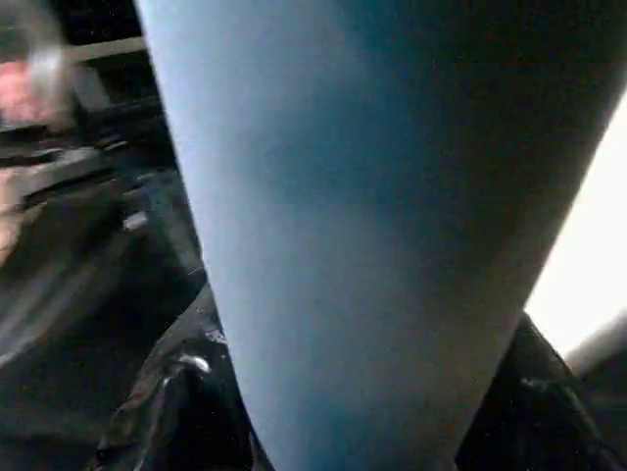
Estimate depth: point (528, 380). About 6.3 centimetres
